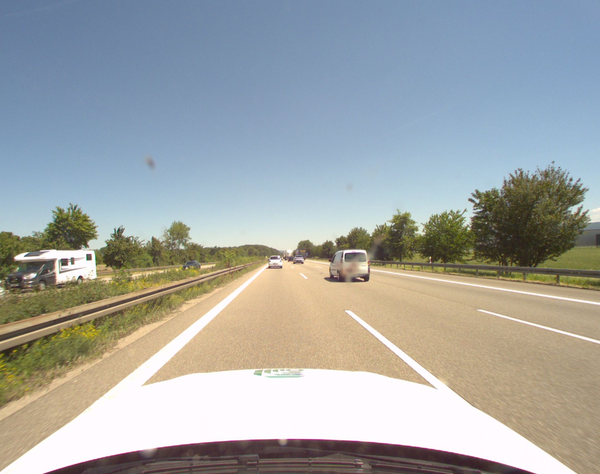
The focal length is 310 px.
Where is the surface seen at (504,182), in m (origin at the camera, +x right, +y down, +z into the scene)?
(15.26, -4.00, 24.81)

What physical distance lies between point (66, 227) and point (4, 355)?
40924mm

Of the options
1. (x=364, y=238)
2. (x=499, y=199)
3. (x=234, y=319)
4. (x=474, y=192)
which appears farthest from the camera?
(x=364, y=238)

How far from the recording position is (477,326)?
6.56 metres

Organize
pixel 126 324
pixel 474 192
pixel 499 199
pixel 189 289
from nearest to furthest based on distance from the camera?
pixel 126 324
pixel 189 289
pixel 499 199
pixel 474 192

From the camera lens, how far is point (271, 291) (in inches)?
510

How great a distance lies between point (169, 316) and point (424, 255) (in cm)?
3515

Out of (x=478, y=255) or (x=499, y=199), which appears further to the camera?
(x=478, y=255)

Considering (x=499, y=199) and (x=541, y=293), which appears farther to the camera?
(x=499, y=199)

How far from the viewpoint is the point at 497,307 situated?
29.5ft

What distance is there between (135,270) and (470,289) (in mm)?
46402

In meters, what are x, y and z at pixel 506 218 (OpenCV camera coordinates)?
(14.58, -1.27, 23.37)

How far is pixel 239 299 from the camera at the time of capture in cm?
1055

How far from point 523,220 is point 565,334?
64.0 ft

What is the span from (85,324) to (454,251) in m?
37.2

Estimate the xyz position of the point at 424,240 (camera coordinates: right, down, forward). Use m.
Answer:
(14.01, 0.49, 36.45)

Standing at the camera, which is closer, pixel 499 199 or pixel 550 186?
pixel 550 186

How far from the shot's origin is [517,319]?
727 centimetres

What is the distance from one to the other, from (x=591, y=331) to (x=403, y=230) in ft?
132

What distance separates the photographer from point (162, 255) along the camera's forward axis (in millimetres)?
64632

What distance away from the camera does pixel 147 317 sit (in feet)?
23.2

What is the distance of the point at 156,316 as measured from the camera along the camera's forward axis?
7364mm

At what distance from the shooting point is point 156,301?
8.20m
